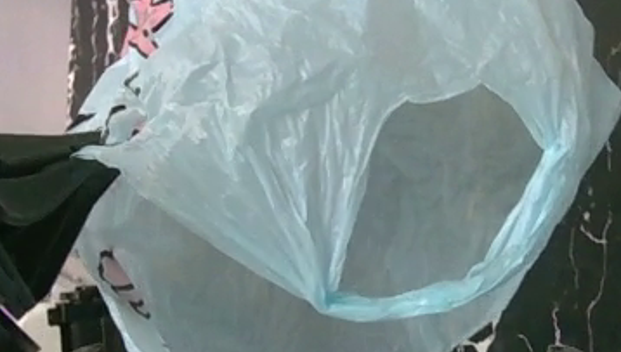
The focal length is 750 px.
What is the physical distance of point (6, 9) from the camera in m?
0.890

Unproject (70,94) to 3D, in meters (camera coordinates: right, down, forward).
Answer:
(-0.277, -0.092, 0.894)

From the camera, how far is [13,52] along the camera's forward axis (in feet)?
2.948

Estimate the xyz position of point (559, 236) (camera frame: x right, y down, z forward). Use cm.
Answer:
(14.1, 3.5, 41.9)

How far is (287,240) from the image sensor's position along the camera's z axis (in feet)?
0.888

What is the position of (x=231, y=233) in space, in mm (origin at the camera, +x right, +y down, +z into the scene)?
(-28, 21, 272)

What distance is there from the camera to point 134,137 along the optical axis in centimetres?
29.1

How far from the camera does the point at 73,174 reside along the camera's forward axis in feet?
0.964

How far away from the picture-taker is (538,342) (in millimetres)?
426

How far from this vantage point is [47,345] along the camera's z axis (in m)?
0.554

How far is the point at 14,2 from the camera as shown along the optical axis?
0.896m

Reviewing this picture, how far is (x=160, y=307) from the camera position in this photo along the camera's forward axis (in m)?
0.341
